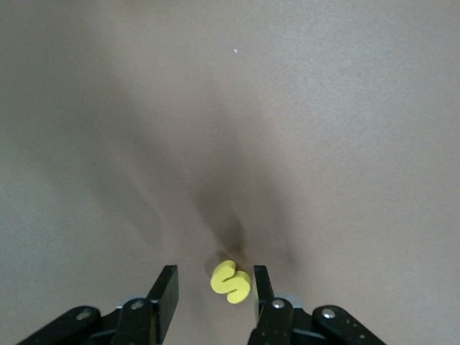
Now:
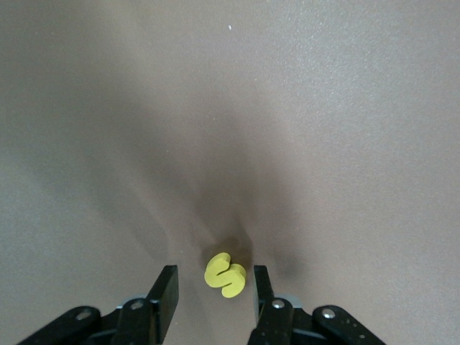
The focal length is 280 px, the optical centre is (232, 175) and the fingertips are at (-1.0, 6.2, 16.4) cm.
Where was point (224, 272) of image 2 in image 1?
[229, 279]
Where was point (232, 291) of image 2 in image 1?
[237, 297]
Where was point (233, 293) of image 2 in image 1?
[238, 299]
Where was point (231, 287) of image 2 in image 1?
[236, 293]
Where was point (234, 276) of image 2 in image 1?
[239, 283]
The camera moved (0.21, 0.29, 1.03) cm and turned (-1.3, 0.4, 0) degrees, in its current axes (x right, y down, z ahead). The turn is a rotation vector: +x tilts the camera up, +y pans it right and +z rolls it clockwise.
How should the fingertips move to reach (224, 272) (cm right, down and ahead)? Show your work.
In image 1: (229, 279)
Lens distortion: small
With the camera's turn undone = (229, 279) rotated by (1.3, -0.4, 0) degrees = (227, 272)
Shift in x = 227 - 224 = 3 px, too small to triangulate
Depth ≈ 15.9 cm
Right of the camera = (x - centre x) * depth / focal length = (224 - 232) * 15.9 / 280 = -0.5 cm
Down from the camera = (y - centre y) * depth / focal length = (272 - 175) * 15.9 / 280 = 5.5 cm
From the fingertips = (right, down, depth) - fingertips = (-0.5, 5.5, 15.9) - (-1.0, 6.2, 16.4) = (0.5, -0.7, -0.5) cm
If I closed now, would that point be between the fingertips? yes
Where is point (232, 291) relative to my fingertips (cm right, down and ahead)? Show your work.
In image 1: (237, 297)
Lens distortion: small
With the camera's turn undone = (237, 297) rotated by (1.3, -0.4, 0) degrees = (235, 290)
Shift in x = 235 - 232 = 3 px, too small to triangulate
Depth ≈ 16.2 cm
Right of the camera = (x - centre x) * depth / focal length = (232 - 232) * 16.2 / 280 = 0.0 cm
Down from the camera = (y - centre y) * depth / focal length = (291 - 175) * 16.2 / 280 = 6.7 cm
From the fingertips = (right, down, depth) - fingertips = (0.0, 6.7, 16.2) - (-1.0, 6.2, 16.4) = (1.0, 0.5, -0.2) cm
If I closed now, would that point be between the fingertips? yes
